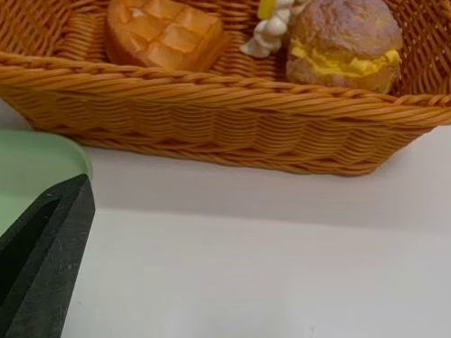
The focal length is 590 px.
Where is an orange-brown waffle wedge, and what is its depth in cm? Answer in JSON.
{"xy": [164, 36], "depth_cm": 37.2}
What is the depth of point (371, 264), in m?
0.346
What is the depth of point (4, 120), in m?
0.380
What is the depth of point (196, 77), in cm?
29.0
